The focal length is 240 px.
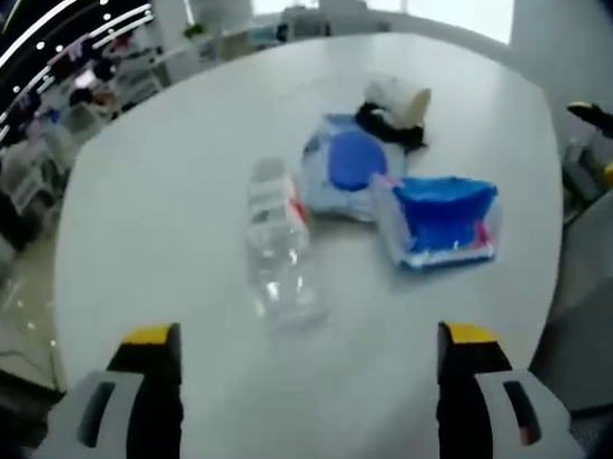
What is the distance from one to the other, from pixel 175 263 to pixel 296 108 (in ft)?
1.108

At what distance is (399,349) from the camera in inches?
6.26

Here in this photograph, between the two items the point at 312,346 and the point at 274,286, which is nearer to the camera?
the point at 312,346

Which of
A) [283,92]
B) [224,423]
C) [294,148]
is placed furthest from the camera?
[283,92]

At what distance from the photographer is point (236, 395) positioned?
147mm

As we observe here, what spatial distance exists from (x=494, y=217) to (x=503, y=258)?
58 mm

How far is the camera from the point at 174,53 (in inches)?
72.24

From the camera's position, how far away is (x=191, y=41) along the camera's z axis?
211.4 cm

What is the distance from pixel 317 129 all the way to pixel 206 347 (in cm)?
30.9

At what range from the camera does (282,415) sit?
13.7cm

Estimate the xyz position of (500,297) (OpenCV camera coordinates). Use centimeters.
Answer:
(18.9, 6.7, 16.7)

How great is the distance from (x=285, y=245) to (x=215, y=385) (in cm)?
13.1

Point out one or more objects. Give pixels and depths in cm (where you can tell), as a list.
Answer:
- clear plastic bottle (277, 250)
- white table (162, 245): 24.0 cm
- blue-lidded wipes pack (346, 167): 26.9 cm
- blue tissue pack (443, 220): 19.3 cm

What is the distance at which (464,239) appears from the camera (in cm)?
19.1

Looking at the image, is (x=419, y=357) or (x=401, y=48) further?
(x=401, y=48)

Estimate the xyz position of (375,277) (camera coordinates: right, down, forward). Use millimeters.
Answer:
(61, 42, 199)

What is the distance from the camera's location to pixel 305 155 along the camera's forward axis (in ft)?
0.952

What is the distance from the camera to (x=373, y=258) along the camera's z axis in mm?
210
